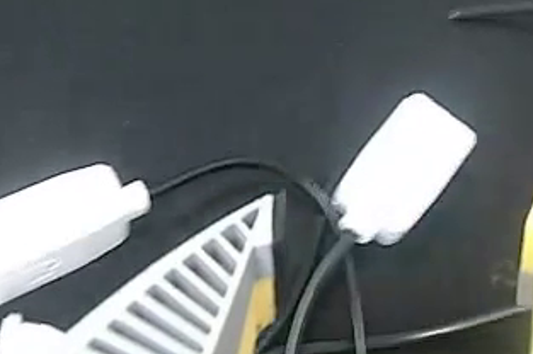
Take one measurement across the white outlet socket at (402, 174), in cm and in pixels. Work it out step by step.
True size ≈ 3.2 cm
Edges: (364, 144), (434, 201)
Size in pixels = √((434 - 364)² + (201 - 144)²) = 90 px
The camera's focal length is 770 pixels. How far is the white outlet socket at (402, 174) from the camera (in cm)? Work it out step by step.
Depth = focal length × true size / size in pixels = 770 × 3.2 / 90 = 27.4 cm
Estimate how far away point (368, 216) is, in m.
0.27
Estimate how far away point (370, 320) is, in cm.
26.4
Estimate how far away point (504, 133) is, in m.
0.32
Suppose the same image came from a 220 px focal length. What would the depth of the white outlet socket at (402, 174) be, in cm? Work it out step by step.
Depth = focal length × true size / size in pixels = 220 × 3.2 / 90 = 7.8 cm
